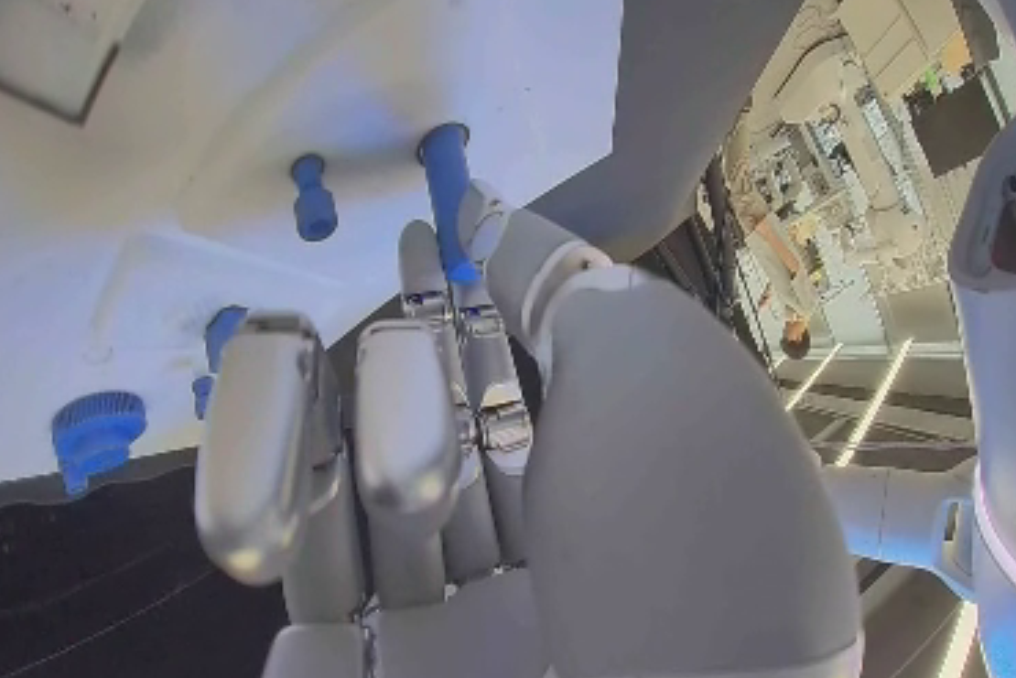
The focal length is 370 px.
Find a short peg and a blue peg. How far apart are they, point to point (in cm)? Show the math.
Short peg: at (314, 193), depth ≈ 9.4 cm
Blue peg: at (446, 199), depth ≈ 12.3 cm
Offset across the image ≈ 3.5 cm
Depth offset = 12.3 − 9.4 = 2.9 cm
Straight-line distance = √(offset across the image² + depth offset²) = √(3.5² + 2.9²) = 4.5 cm
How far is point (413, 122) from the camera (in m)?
0.12
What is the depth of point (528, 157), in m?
0.19
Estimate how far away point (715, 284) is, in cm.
68.4
